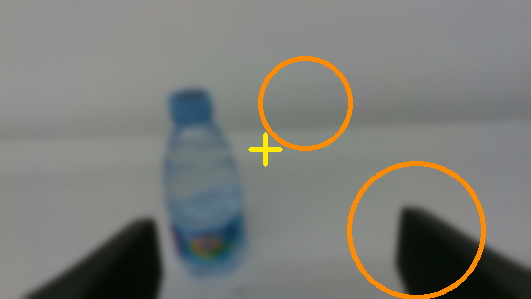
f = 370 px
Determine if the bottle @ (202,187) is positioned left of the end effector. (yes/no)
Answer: Yes
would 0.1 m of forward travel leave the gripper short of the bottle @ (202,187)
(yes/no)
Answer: Yes
